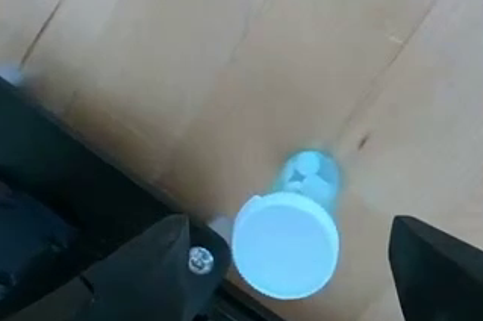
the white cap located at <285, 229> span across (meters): 0.027
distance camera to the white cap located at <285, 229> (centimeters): 12.2
